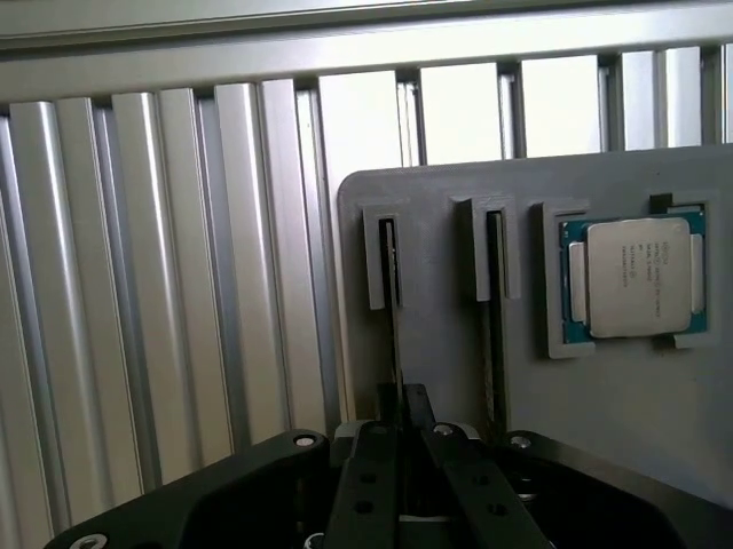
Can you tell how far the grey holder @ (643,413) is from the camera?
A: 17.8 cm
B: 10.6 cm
A

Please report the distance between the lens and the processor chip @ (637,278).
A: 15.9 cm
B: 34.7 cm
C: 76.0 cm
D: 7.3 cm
A

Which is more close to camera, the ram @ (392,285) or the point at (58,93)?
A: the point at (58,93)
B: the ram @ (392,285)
B

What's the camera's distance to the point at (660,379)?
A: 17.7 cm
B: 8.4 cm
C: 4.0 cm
A

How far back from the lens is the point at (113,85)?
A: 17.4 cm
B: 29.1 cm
A

